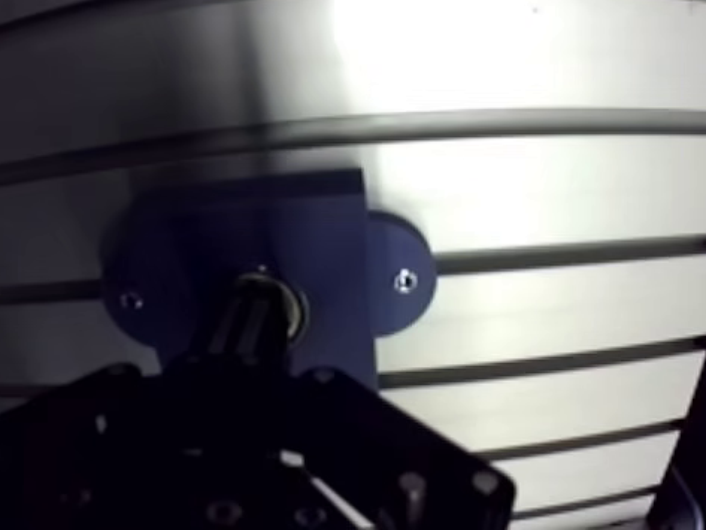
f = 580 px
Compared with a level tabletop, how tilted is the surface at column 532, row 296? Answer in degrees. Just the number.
2
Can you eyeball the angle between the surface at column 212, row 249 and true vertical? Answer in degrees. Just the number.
90
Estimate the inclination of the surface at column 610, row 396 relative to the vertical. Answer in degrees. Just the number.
89
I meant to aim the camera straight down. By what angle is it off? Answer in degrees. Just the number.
27
